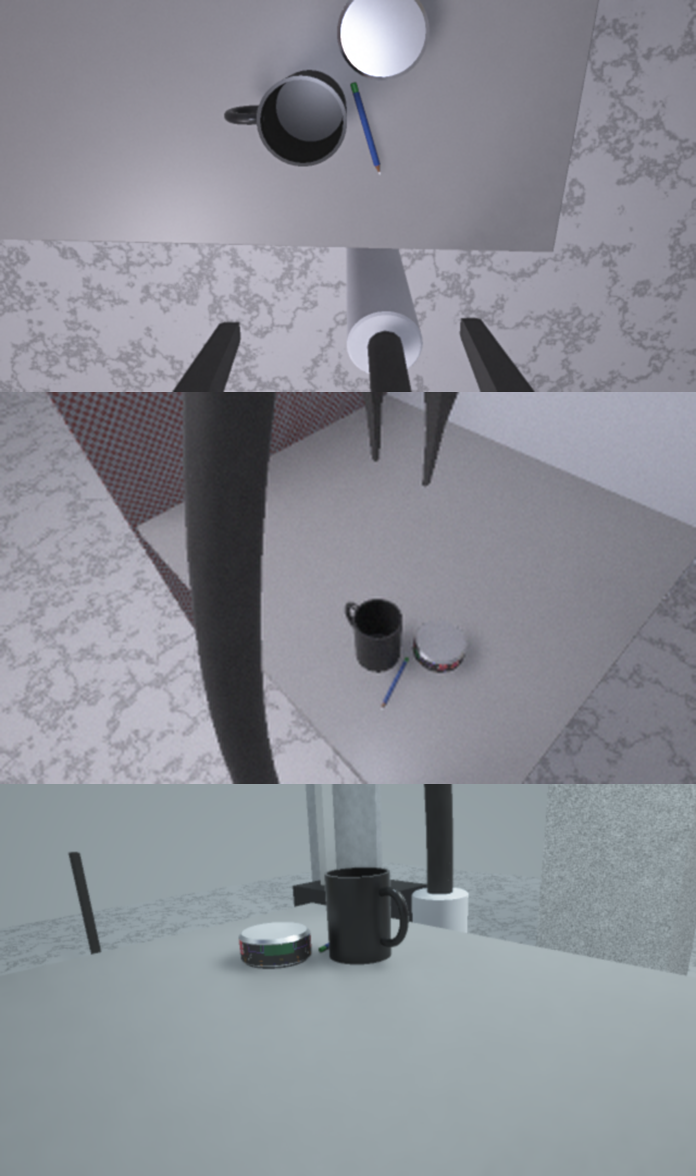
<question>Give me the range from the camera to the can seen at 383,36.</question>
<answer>The camera is separated from the can seen at 383,36 by 420 mm.</answer>
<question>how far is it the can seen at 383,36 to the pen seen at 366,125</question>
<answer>Between the can seen at 383,36 and the pen seen at 366,125, the distance is 92 mm.</answer>
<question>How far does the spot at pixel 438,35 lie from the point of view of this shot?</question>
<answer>From where the picture was taken, the spot at pixel 438,35 is about 454 mm away.</answer>
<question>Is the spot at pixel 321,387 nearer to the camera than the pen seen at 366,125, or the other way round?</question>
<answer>Comparing how far the pen seen at 366,125 and the spot at pixel 321,387 are from the camera, the nearer is the pen seen at 366,125.</answer>
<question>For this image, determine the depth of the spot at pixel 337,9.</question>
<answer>From the lens, the spot at pixel 337,9 is about 445 mm away.</answer>
